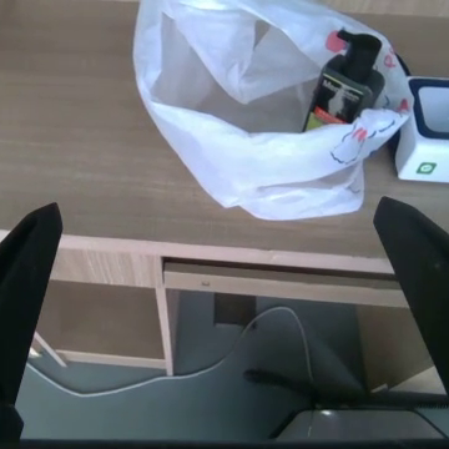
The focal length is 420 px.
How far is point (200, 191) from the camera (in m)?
0.467
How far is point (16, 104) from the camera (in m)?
0.548
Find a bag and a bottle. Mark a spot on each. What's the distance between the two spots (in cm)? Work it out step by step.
Bag: at (232, 55), depth ~ 51.8 cm
Bottle: at (351, 81), depth ~ 42.9 cm
Difference in the image plane ~ 12.9 cm
Depth difference = 51.8 - 42.9 = 8.9 cm
Distance = sqrt(difference in the image plane**2 + depth difference**2) = sqrt(12.9**2 + 8.9**2) = 15.7 cm
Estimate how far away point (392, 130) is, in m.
0.439
